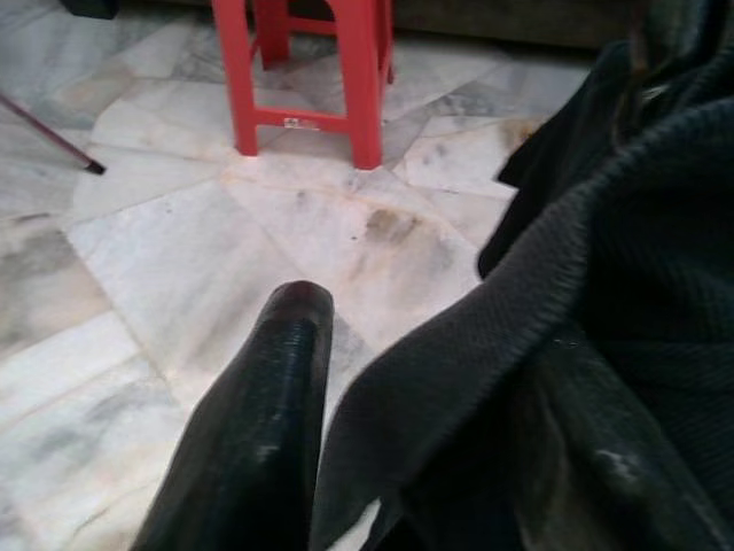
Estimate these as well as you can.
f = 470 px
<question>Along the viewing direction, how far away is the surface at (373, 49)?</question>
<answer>About 88.2 centimetres</answer>
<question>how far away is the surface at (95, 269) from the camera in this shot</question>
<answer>About 90.5 centimetres</answer>
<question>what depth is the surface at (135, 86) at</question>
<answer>About 113.0 centimetres</answer>
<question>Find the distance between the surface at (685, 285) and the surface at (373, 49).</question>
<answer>About 92.1 centimetres</answer>
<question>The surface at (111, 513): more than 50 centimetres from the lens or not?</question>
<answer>Yes</answer>
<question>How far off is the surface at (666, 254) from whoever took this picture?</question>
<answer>About 7.0 centimetres</answer>
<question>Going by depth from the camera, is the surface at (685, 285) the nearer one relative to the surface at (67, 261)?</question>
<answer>Yes</answer>
